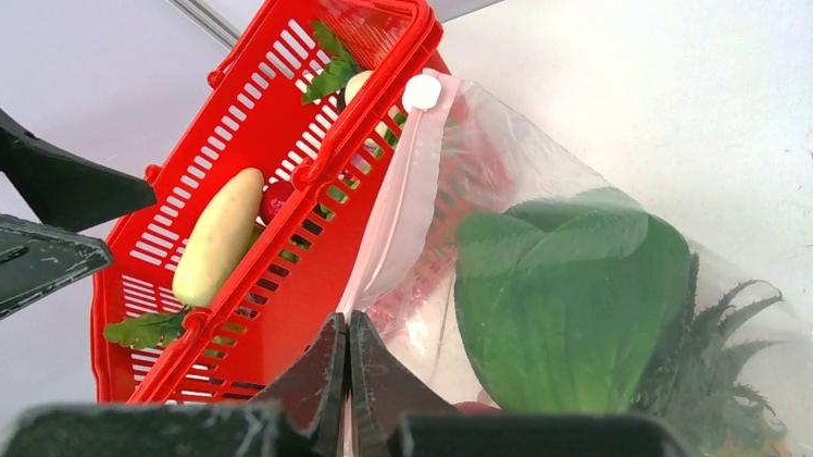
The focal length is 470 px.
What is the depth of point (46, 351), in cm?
75.4
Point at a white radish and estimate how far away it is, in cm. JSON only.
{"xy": [217, 234], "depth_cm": 55.6}
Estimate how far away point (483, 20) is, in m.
0.644
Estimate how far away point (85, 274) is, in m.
0.217
